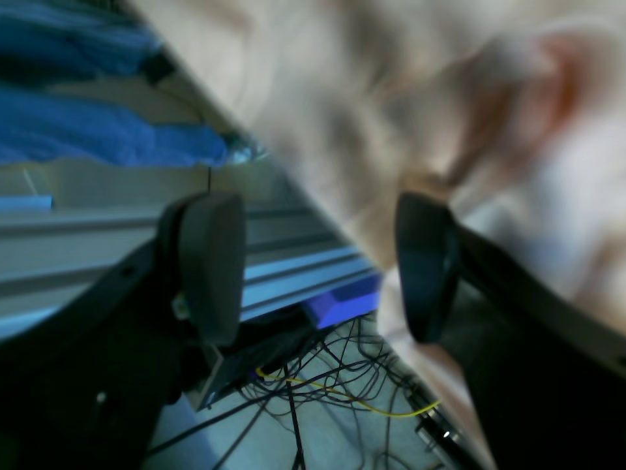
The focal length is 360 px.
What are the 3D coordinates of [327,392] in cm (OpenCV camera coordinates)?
(4.6, 50.2, 113.7)

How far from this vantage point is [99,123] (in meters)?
0.84

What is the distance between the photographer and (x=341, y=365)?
1117 millimetres

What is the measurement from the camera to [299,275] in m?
0.25

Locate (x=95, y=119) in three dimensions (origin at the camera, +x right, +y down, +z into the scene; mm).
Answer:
(-506, -268, 834)

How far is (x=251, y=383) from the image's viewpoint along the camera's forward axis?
0.98 meters

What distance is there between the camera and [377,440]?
1.05 m

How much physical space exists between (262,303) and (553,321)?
0.632 feet

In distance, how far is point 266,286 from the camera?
0.23m

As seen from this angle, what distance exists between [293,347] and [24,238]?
87.4 centimetres

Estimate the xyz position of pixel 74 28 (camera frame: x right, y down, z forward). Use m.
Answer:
(-0.471, -0.406, 0.702)

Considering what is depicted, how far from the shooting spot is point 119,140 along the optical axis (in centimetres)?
87.6

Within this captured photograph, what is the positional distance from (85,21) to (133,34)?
9.0 centimetres

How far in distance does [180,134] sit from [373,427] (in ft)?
3.33

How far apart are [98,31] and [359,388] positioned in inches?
43.71

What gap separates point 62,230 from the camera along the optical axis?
169 millimetres

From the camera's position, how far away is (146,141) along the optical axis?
92.3cm
